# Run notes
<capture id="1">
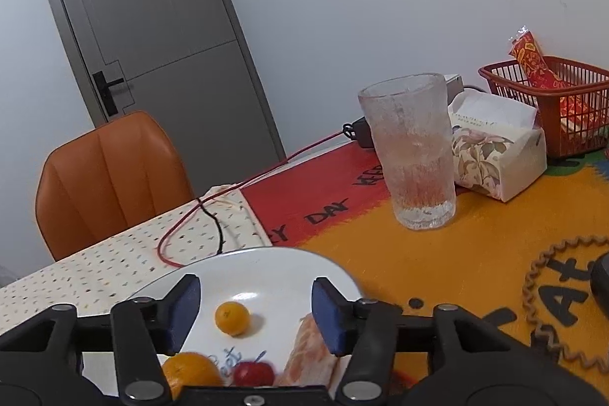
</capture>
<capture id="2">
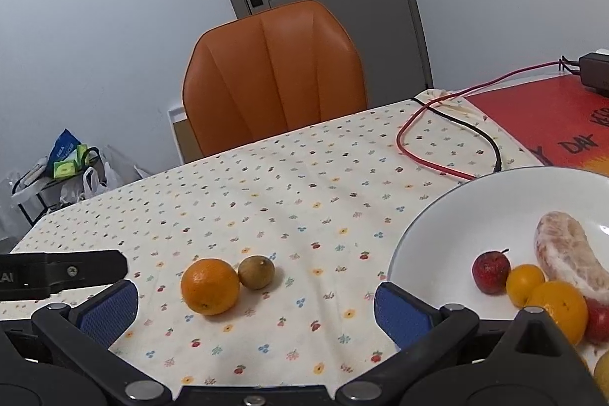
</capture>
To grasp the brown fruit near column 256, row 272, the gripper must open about 0.03m.
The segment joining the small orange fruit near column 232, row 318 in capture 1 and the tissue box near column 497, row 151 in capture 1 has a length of 0.27m.
